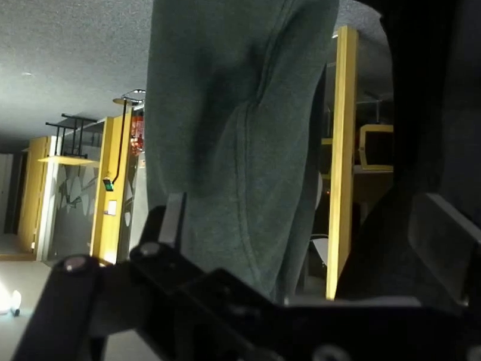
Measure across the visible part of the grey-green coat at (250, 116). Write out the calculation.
Physical size ≈ 8.4 cm
Opposite edges: (145, 106), (310, 123)
Size in pixels = √((310 - 145)² + (123 - 106)²) = 166 px
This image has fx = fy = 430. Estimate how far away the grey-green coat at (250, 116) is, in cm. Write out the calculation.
Depth = focal length · physical size / size in pixels = 430 · 8.4 / 166 = 21.8 cm
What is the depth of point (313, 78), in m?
0.219
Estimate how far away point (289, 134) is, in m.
0.214
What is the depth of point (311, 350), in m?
0.074
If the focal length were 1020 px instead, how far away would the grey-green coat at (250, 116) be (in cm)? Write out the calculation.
Depth = focal length · physical size / size in pixels = 1020 · 8.4 / 166 = 51.6 cm
